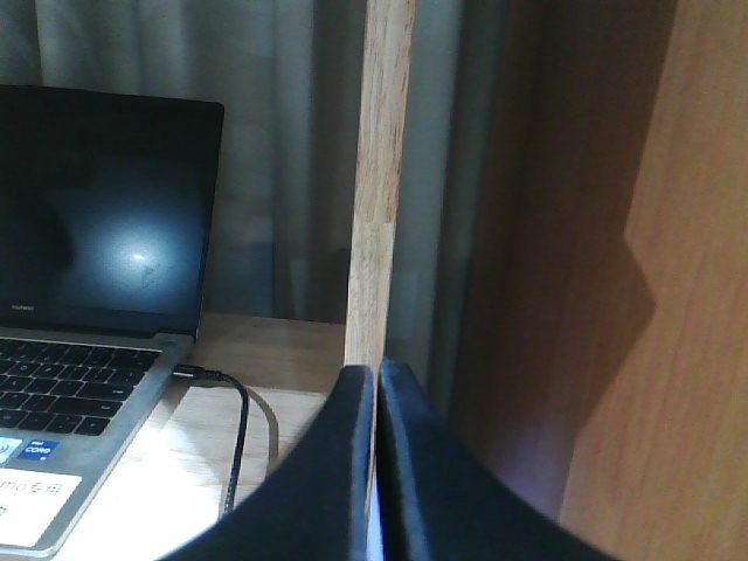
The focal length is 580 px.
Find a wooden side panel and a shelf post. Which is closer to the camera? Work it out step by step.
Wooden side panel: at (688, 292), depth ≈ 30.7 cm
Shelf post: at (380, 175), depth ≈ 23.2 cm
Depths: 23.2 < 30.7
Closer to the camera: shelf post
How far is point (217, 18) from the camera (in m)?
0.61
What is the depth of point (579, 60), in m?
0.45
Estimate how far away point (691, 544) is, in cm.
30.3
